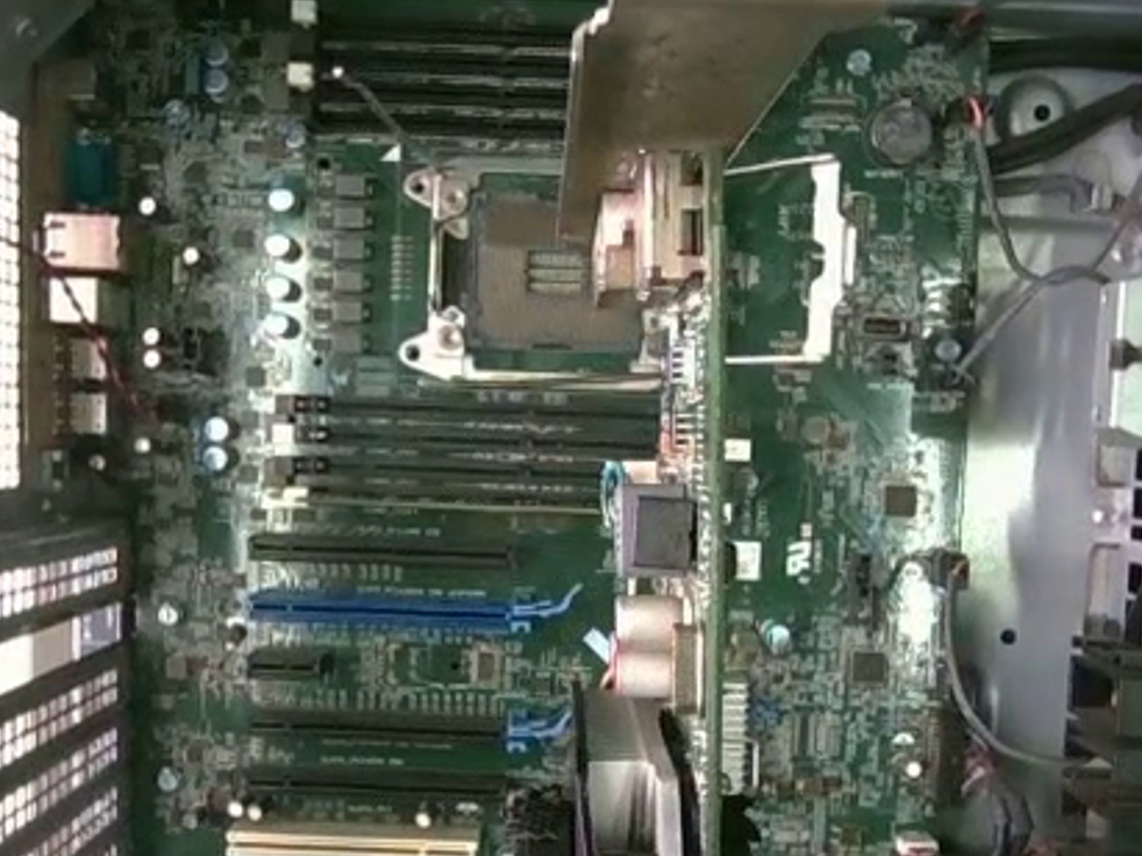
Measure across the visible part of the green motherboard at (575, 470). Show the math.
Physical size ≈ 28.4 cm
Endpoints: (131, 456), (956, 482)
Apparent size = √((956 − 131)² + (482 − 456)²) = 825 px
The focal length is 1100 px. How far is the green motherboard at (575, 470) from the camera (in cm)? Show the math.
Distance = focal length × physical size / apparent size = 1100 × 28.4 / 825 = 37.9 cm
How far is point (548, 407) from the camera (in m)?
0.371
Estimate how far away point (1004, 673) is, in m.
0.396
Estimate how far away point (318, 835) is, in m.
0.372
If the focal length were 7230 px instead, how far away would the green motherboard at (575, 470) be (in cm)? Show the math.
Distance = focal length × physical size / apparent size = 7230 × 28.4 / 825 = 248.9 cm
